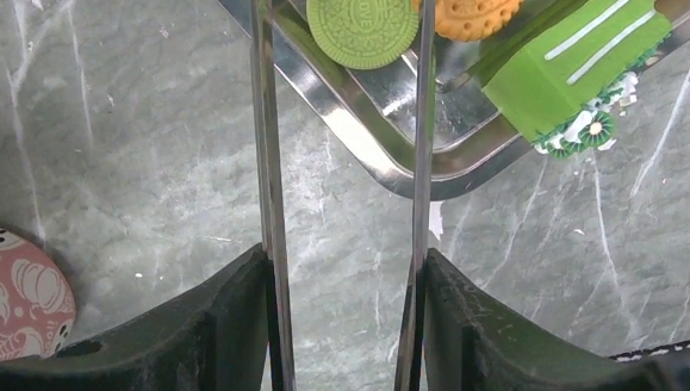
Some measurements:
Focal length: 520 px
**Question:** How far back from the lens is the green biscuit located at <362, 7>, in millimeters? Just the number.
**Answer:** 194

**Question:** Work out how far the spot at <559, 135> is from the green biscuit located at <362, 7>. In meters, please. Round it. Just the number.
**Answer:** 0.09

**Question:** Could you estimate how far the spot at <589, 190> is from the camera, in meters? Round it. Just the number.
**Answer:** 0.24

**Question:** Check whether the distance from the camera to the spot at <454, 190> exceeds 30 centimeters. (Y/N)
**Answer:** N

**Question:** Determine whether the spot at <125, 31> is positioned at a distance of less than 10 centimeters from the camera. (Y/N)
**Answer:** N

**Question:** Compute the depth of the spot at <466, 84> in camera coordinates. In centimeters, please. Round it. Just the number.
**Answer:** 22

